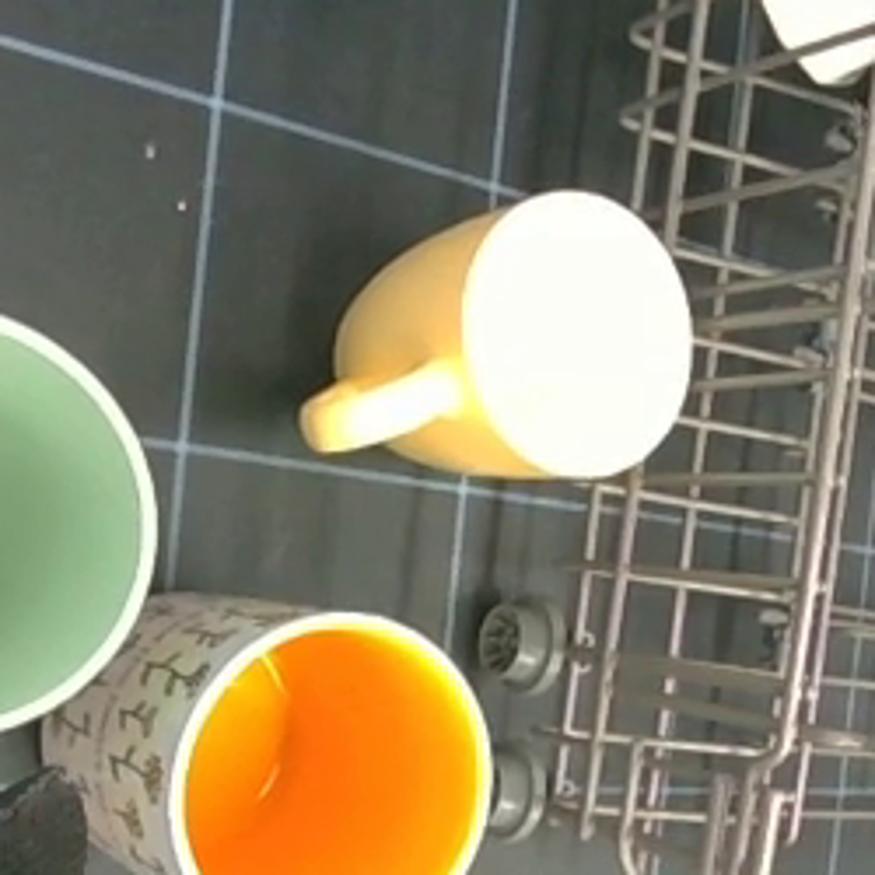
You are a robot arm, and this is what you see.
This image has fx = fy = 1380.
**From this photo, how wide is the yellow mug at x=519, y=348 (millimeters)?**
73 mm.

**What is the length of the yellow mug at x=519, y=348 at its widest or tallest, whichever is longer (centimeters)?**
11.3 cm.

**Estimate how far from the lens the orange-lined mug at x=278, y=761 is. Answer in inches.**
17.4 in.

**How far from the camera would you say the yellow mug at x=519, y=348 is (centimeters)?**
37.7 cm.

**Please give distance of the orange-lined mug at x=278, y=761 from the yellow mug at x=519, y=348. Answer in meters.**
0.156 m.

